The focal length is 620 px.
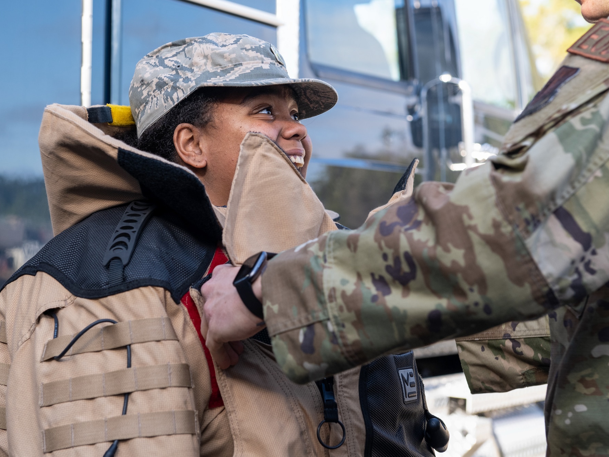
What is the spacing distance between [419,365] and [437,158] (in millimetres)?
1200

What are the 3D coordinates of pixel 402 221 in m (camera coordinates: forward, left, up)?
(1.02, -0.16, 0.01)

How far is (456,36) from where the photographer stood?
3.46m

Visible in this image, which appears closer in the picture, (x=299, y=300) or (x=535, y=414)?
(x=299, y=300)

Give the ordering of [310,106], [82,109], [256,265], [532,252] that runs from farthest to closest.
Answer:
[310,106], [82,109], [256,265], [532,252]

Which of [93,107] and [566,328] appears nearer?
[566,328]

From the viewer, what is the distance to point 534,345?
1569 mm

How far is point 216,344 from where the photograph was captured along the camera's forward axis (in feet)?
3.88

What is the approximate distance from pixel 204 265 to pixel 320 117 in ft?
5.24

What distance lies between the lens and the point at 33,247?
1.98m

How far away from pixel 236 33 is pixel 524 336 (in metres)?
1.58

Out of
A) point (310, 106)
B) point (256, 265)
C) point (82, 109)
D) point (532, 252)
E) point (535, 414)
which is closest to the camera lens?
point (532, 252)

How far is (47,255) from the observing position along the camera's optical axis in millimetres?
1391

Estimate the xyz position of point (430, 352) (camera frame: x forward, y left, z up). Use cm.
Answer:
(253, -52, -51)

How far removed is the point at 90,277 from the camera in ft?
4.27

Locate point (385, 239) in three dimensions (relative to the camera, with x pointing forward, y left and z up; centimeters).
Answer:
(101, -13, -2)

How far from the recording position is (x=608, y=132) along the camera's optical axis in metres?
0.97

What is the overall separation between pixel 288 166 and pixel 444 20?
2.43 metres

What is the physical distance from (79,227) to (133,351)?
1.37ft

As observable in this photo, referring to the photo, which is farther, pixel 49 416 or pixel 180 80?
pixel 180 80

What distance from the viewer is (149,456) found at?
1.12 m

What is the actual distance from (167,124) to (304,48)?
1.29 m

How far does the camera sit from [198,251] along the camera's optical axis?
1448 millimetres
